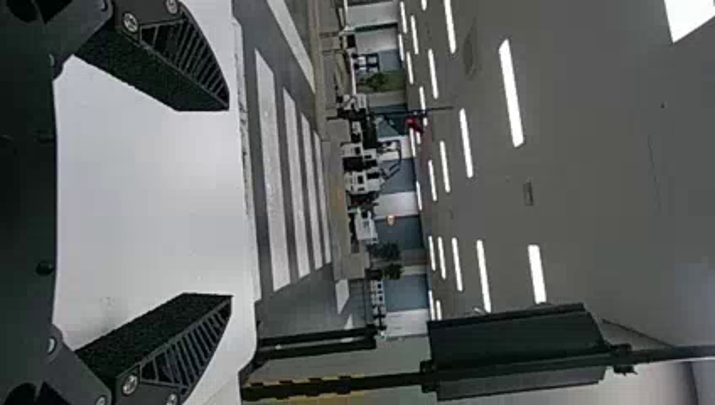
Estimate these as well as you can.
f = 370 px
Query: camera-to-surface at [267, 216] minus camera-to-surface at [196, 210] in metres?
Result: 2.71
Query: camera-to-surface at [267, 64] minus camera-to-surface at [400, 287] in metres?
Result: -10.29
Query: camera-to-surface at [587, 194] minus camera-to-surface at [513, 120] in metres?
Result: -1.35
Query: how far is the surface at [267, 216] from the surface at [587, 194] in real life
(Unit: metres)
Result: 2.71
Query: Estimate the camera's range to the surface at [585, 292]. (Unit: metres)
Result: 3.15
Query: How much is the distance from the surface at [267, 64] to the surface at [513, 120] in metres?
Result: 2.86
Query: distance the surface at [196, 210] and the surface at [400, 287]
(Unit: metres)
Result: 14.03
